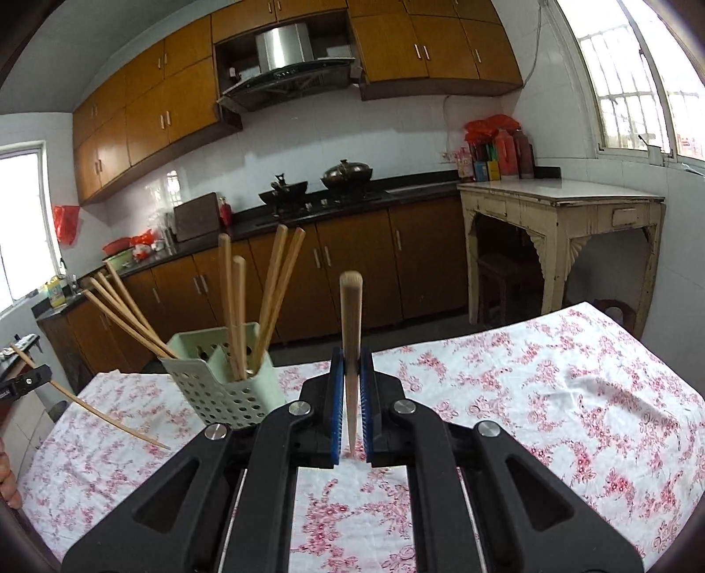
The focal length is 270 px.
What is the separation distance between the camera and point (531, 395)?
10.95 inches

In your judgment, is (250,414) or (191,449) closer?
(191,449)

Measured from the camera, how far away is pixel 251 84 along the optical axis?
115.4cm

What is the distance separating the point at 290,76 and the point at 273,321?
60.22 inches

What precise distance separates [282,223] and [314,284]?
375 millimetres

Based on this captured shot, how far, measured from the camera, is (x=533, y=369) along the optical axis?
31.8 centimetres

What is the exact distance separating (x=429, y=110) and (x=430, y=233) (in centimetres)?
102.2

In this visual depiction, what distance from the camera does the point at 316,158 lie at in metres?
1.74

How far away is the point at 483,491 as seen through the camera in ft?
0.16

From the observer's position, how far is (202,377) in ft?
0.84

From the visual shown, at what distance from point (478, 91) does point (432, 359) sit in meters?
2.04

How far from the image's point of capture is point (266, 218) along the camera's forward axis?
161.6 centimetres

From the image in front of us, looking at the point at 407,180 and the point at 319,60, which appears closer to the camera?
the point at 319,60

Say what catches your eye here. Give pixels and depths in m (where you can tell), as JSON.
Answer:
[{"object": "old cream side table", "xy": [560, 229], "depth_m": 0.575}, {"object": "holder", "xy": [224, 379]}]

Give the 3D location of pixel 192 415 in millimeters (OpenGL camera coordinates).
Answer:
(-258, -208, -348)

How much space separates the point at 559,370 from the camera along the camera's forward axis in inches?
11.66

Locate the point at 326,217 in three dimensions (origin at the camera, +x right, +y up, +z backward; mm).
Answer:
(-129, 345, -1343)

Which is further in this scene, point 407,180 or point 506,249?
point 407,180
